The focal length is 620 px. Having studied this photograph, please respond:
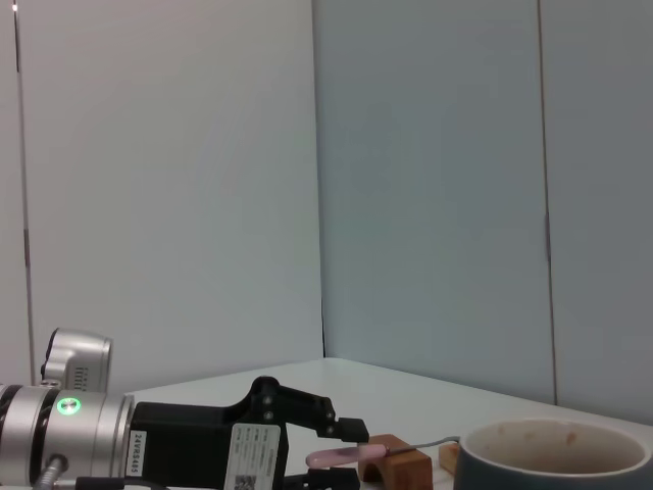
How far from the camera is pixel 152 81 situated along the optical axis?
2.721ft

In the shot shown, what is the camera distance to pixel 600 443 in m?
0.29

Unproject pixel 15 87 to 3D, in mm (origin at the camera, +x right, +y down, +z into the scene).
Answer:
(-376, -188, 738)

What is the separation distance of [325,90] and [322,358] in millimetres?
415

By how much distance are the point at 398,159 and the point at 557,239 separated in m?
0.26

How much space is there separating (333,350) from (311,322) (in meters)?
0.06

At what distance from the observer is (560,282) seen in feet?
2.15

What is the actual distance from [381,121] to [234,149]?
215 millimetres

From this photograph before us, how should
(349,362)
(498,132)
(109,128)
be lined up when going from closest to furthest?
(498,132) → (109,128) → (349,362)

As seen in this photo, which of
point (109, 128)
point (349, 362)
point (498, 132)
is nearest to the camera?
point (498, 132)

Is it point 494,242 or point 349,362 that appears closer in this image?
point 494,242

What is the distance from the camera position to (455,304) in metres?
0.77

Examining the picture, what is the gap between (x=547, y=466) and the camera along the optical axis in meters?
0.30

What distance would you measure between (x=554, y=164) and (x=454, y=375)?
287mm

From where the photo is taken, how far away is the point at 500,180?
707 mm

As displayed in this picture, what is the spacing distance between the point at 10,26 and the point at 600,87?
26.07 inches

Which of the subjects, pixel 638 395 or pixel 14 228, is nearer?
pixel 638 395

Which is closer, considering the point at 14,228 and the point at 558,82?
the point at 558,82

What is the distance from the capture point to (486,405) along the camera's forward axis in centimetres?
66.6

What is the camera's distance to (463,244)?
2.473 feet

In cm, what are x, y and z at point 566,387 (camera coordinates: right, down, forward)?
(24.5, 14.8, 65.5)

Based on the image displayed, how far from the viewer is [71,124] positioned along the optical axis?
77.1cm

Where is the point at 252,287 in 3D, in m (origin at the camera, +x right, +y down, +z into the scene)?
(-0.119, 0.060, 0.908)
